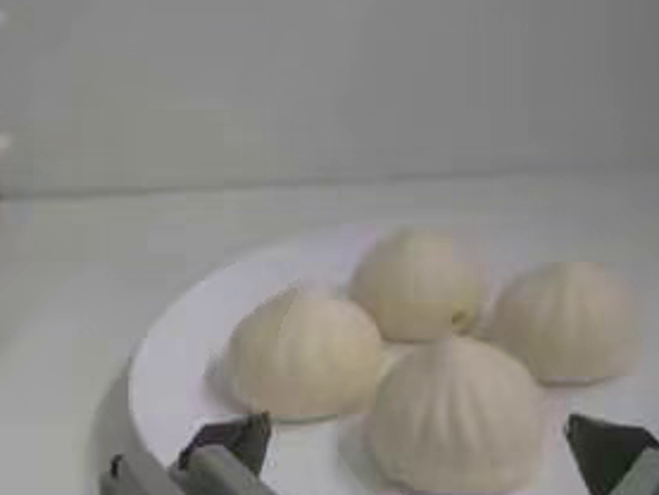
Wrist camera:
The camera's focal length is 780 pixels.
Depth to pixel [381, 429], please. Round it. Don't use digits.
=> Thirty-two centimetres
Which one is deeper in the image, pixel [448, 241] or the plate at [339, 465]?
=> Pixel [448, 241]
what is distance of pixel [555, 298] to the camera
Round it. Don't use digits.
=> Thirty-eight centimetres
